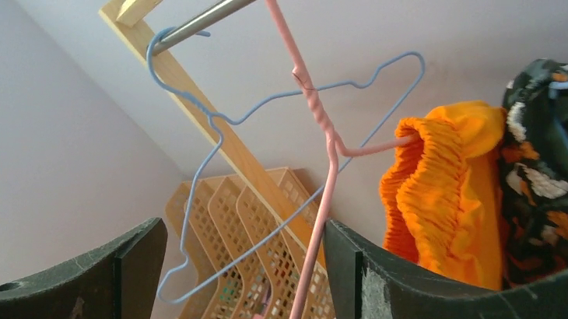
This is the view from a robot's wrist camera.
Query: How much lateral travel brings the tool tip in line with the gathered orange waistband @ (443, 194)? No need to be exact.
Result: Best guess: 12 centimeters right.
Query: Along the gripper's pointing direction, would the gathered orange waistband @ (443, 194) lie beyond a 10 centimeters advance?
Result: no
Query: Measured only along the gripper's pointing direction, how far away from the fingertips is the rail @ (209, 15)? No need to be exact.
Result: Estimated 13 centimeters.
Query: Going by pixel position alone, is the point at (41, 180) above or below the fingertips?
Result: In the image, the point at (41, 180) is above the fingertips.
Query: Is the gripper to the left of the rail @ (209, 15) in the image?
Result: no
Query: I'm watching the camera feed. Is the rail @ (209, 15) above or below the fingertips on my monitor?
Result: In the picture, the rail @ (209, 15) is above the fingertips.
